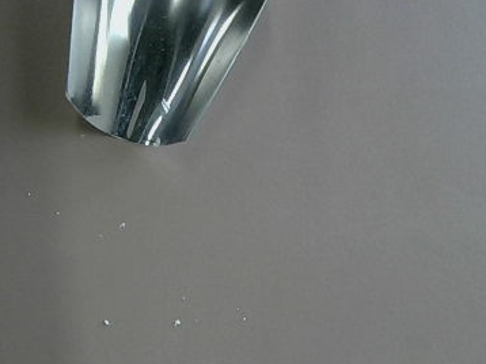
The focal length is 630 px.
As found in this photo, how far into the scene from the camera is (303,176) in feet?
1.167

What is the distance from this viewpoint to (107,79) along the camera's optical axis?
31.6cm

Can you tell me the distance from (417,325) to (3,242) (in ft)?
0.782

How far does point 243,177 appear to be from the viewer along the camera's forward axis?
0.352m

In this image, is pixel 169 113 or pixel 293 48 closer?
pixel 169 113

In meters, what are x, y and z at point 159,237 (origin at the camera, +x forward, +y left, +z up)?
(0.349, 0.047, -0.031)

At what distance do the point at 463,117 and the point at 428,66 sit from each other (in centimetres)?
3.6

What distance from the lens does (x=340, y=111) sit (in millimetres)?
355

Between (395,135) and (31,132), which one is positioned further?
(395,135)

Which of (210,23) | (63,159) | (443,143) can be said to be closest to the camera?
(210,23)

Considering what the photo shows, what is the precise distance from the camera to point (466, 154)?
0.366 meters

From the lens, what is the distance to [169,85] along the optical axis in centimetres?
32.2

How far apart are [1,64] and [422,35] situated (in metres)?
0.234

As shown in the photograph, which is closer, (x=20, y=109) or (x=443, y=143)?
(x=20, y=109)

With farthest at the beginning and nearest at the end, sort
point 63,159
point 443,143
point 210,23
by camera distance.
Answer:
point 443,143 > point 63,159 > point 210,23

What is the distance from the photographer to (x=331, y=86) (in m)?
0.353

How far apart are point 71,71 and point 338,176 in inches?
6.19

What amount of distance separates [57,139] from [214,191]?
91mm

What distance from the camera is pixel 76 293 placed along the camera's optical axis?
0.346 meters

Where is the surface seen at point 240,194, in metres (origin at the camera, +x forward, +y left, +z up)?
(0.353, 0.001, -0.007)

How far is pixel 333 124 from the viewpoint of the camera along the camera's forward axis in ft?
1.166

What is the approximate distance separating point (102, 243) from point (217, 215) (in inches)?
2.59

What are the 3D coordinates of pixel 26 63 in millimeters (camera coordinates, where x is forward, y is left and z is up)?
(334, 118, 64)
